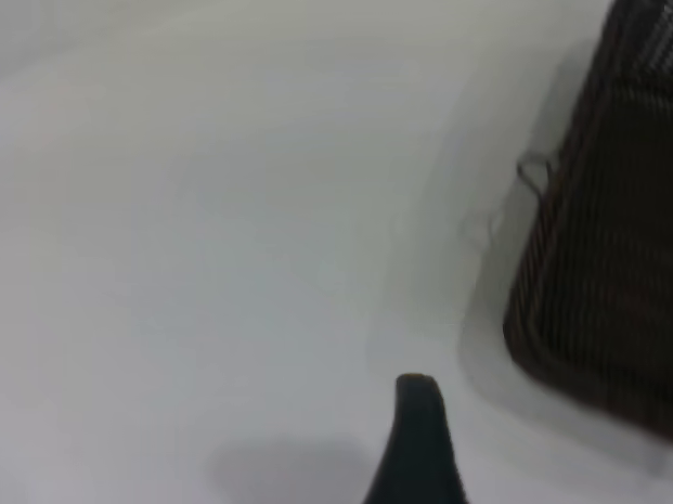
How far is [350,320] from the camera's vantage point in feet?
1.495

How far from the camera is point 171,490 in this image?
411 mm

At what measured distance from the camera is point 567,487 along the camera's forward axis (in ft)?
1.355

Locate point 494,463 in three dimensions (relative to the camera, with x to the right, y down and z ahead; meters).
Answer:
(0.100, 0.134, 0.419)

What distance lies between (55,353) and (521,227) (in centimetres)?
33.5

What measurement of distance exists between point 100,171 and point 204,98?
10.0cm

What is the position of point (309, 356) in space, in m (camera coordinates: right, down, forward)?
(-0.018, 0.070, 0.445)

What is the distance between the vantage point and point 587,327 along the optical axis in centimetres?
43.6

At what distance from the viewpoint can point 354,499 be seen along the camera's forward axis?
16.01 inches

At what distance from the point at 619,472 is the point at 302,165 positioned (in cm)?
30.2

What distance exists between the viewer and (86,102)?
527 millimetres

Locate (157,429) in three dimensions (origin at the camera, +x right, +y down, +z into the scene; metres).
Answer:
(-0.114, 0.114, 0.426)

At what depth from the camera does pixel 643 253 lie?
0.462 metres

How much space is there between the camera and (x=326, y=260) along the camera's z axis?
474mm

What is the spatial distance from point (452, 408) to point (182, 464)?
0.175 metres

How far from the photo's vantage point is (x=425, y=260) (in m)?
0.475

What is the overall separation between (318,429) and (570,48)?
1.224ft

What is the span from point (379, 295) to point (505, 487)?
14.7 centimetres
